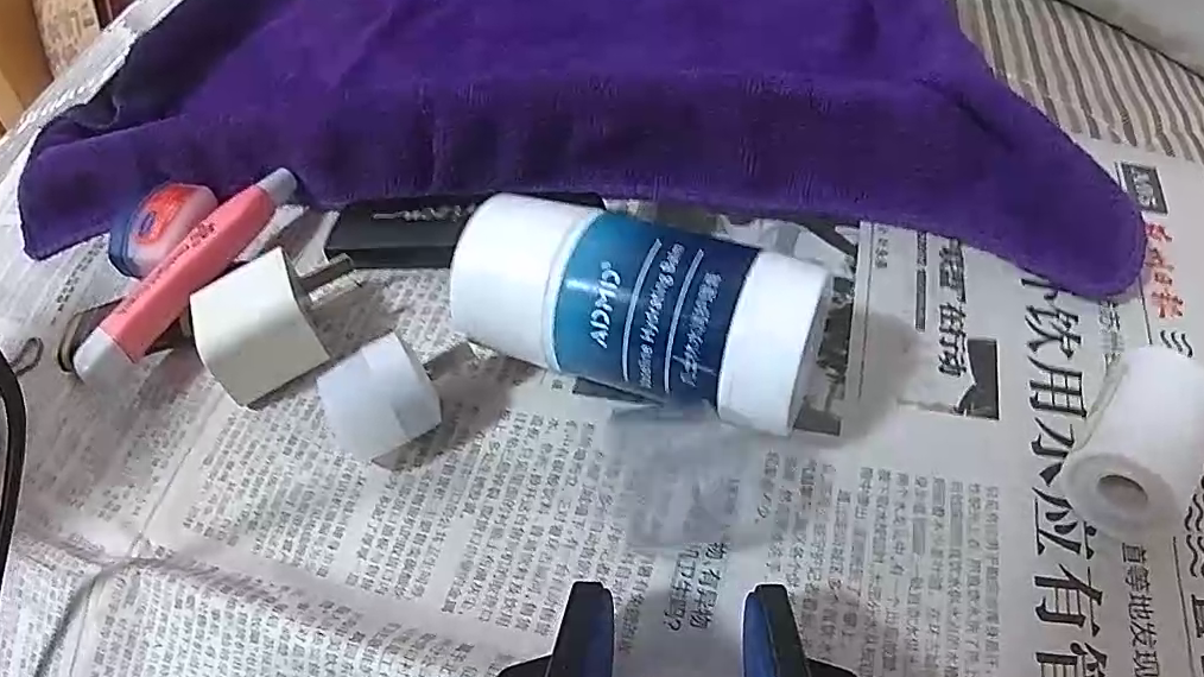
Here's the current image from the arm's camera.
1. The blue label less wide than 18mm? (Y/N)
N
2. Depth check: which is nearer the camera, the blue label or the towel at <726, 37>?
It's the blue label.
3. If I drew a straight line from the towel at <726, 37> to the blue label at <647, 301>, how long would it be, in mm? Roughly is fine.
Best guess: 148mm.
